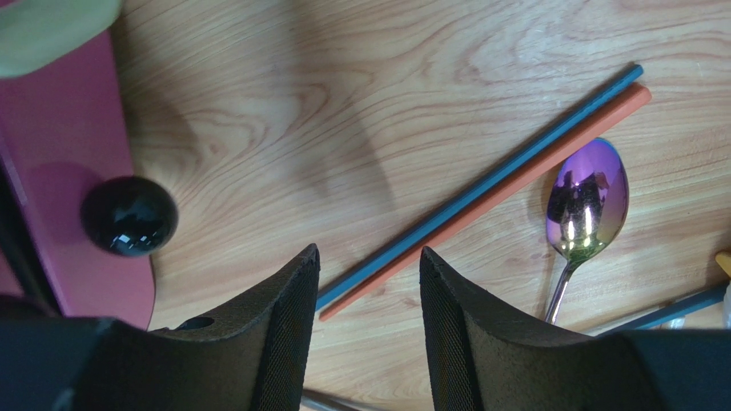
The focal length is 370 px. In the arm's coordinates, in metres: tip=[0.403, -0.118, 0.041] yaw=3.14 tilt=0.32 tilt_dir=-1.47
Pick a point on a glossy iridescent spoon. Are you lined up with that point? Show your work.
Glossy iridescent spoon: at (590, 193)
Where the gripper would land: (371, 213)
Gap right in the image ≈ 0.093 m
Gap up in the image ≈ 0.019 m
Image right, in the arm's axes = (cos(yaw), sin(yaw)) = (cos(3.14), sin(3.14)) = (-1.000, 0.002)
Image up, in the arm's axes = (-sin(yaw), cos(yaw)) = (-0.002, -1.000)
Move = gap right * image right + gap up * image up = 0.093 * (-1.000, 0.002) + 0.019 * (-0.002, -1.000) = (-0.093, -0.019) m
Goal = tip + move = (0.403, -0.118) + (-0.093, -0.019) = (0.310, -0.137) m
Distance to move = sqrt((-0.093)^2 + (-0.019)^2) = 0.095 m
Lined up (within 0.02 m)? 0.095 >= 0.02, so no
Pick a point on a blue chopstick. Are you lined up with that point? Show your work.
Blue chopstick: at (417, 233)
Where the gripper would land: (371, 213)
Gap right in the image ≈ 0.023 m
Gap up in the image ≈ -0.010 m
Image right, in the arm's axes = (cos(yaw), sin(yaw)) = (cos(3.14), sin(3.14)) = (-1.000, 0.002)
Image up, in the arm's axes = (-sin(yaw), cos(yaw)) = (-0.002, -1.000)
Move = gap right * image right + gap up * image up = 0.023 * (-1.000, 0.002) + (-0.010) * (-0.002, -1.000) = (-0.023, 0.010) m
Goal = tip + move = (0.403, -0.118) + (-0.023, 0.010) = (0.380, -0.108) m
Distance to move = sqrt((-0.023)^2 + 0.010^2) = 0.025 m
Lined up (within 0.02 m)? 0.025 >= 0.02, so no
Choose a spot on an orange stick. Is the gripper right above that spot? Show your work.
Orange stick: at (635, 96)
Where the gripper would land: (371, 213)
Gap right in the image ≈ 0.099 m
Gap up in the image ≈ 0.058 m
Image right, in the arm's axes = (cos(yaw), sin(yaw)) = (cos(3.14), sin(3.14)) = (-1.000, 0.002)
Image up, in the arm's axes = (-sin(yaw), cos(yaw)) = (-0.002, -1.000)
Move = gap right * image right + gap up * image up = 0.099 * (-1.000, 0.002) + 0.058 * (-0.002, -1.000) = (-0.099, -0.058) m
Goal = tip + move = (0.403, -0.118) + (-0.099, -0.058) = (0.304, -0.176) m
Distance to move = sqrt((-0.099)^2 + (-0.058)^2) = 0.115 m
Lined up (within 0.02 m)? 0.115 >= 0.02, so no
